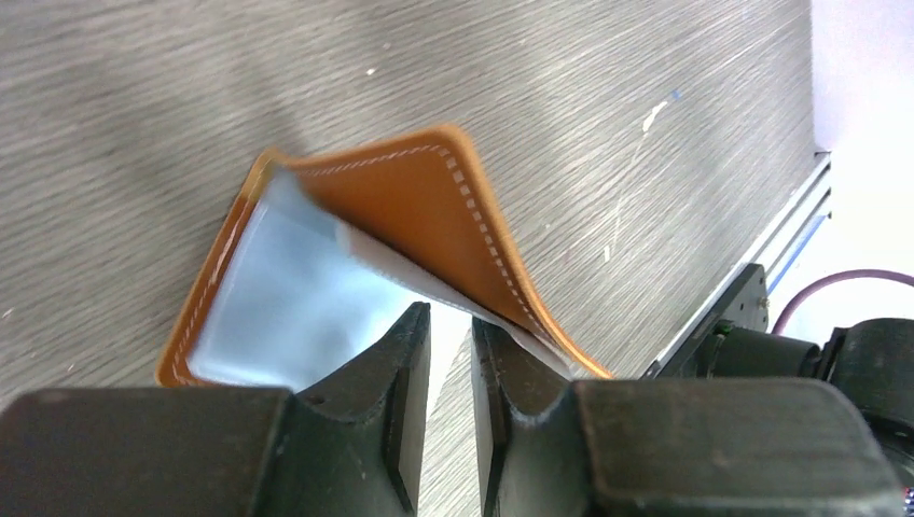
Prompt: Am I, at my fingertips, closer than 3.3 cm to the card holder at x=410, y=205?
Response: no

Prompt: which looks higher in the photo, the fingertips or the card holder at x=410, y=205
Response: the card holder at x=410, y=205

